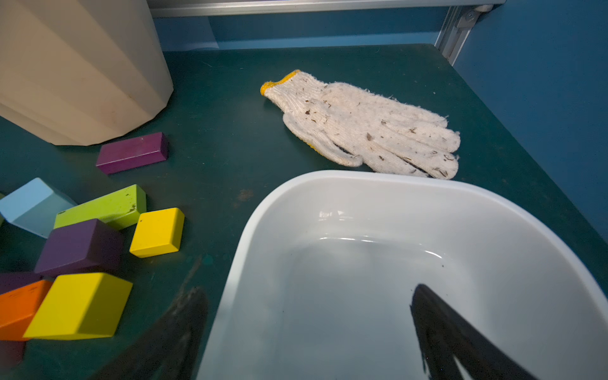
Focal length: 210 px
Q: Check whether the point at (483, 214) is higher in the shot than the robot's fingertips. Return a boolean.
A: true
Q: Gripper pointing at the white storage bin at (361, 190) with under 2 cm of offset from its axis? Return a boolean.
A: false
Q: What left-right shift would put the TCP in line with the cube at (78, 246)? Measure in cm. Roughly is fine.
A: 15 cm to the left
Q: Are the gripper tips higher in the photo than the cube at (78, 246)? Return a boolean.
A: false
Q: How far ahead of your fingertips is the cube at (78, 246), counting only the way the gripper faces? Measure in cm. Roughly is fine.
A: 5 cm
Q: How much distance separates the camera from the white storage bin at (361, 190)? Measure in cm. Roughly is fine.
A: 14 cm
